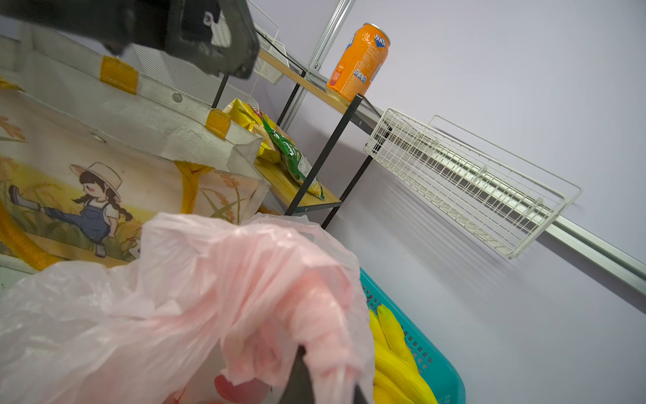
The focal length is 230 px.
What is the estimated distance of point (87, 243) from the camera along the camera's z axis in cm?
28.0

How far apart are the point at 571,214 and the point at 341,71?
41.0 centimetres

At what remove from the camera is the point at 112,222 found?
0.267 metres

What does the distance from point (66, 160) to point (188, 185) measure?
119mm

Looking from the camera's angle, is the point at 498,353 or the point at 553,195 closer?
the point at 553,195

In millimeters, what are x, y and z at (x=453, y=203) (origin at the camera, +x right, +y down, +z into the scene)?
(264, 2, 466)

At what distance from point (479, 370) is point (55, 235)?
2.149 feet

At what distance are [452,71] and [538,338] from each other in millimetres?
482

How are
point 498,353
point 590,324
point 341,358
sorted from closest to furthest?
point 341,358
point 590,324
point 498,353

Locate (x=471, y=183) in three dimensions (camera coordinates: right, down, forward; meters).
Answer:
(0.275, -0.032, 0.427)

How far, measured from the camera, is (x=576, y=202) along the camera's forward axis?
355mm

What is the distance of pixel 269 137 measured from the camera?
1.393 feet

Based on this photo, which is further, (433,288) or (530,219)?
(433,288)

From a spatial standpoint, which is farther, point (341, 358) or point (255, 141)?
point (255, 141)

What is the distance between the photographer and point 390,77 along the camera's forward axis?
0.586 meters

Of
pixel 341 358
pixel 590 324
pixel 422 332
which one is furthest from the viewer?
pixel 422 332

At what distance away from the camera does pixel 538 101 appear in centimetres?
39.3

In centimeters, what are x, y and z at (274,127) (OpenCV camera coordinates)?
(-10.5, -15.2, 48.9)

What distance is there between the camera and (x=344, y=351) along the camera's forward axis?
0.193 feet

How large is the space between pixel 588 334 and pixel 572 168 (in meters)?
0.228

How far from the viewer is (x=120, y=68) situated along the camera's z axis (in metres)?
0.306

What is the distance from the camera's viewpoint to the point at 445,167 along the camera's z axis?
0.467 meters

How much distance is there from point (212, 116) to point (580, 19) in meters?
0.616
